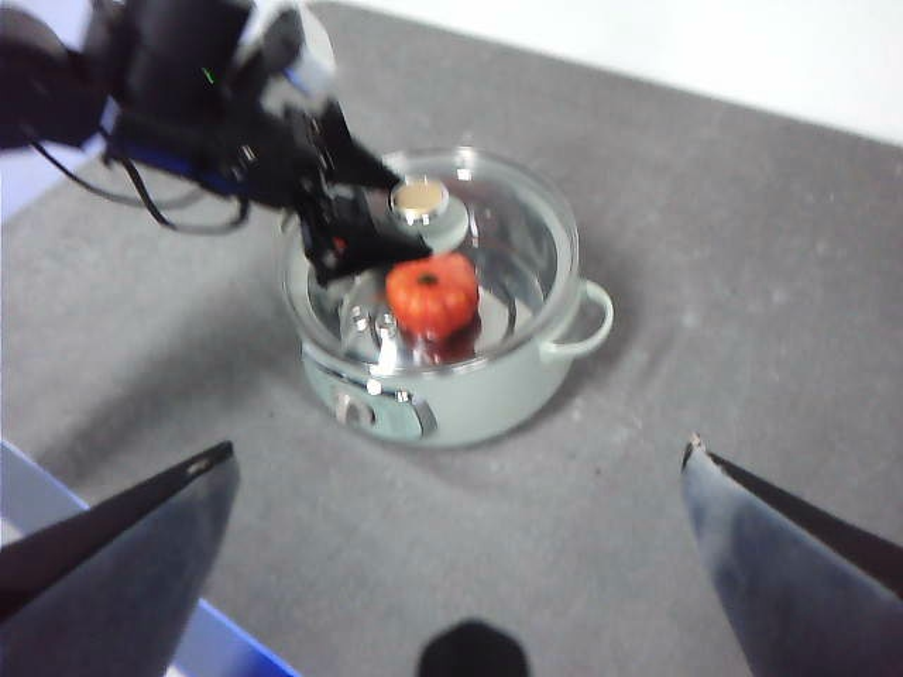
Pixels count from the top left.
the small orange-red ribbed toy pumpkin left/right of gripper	left
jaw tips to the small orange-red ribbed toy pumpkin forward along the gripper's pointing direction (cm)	38.5
